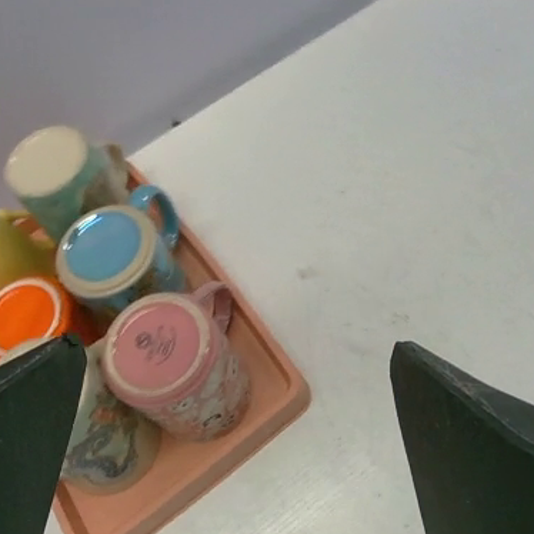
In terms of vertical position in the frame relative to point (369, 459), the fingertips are further up.
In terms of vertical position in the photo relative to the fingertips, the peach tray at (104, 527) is further down.
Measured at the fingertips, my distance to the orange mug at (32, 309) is 14 inches.
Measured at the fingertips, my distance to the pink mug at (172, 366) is 9 inches.
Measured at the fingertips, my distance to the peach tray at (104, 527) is 14 inches.
